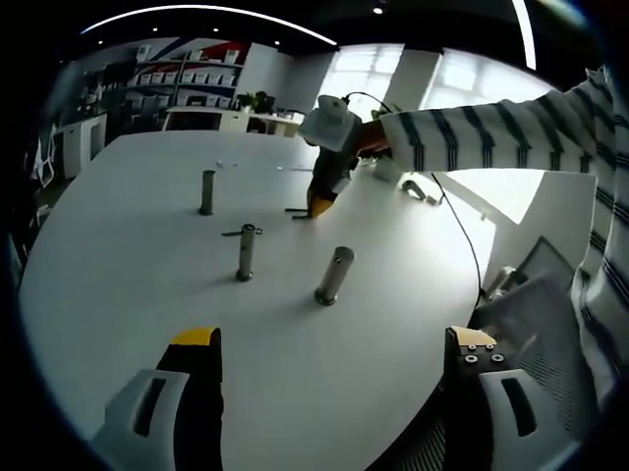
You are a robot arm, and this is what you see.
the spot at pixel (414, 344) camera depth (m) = 0.203
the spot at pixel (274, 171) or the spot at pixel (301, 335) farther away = spot at pixel (274, 171)
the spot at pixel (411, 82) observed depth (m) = 2.087
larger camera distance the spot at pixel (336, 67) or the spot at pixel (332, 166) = spot at pixel (336, 67)
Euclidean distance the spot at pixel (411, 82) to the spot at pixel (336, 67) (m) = 1.988
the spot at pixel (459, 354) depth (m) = 0.071
